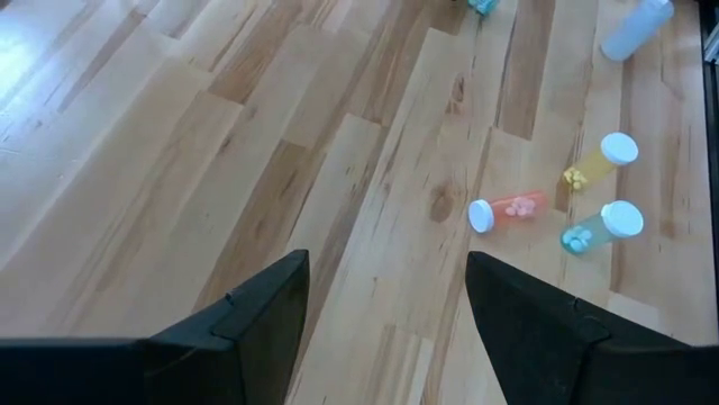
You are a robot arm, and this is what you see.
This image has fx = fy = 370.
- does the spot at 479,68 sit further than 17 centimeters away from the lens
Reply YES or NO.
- YES
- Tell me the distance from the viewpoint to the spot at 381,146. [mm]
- Maybe 332 millimeters.
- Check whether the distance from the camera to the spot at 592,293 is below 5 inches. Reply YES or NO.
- NO
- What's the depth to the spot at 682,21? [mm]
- Close to 448 millimeters.
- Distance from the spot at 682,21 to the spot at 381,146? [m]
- About 0.434 meters, straight-line.
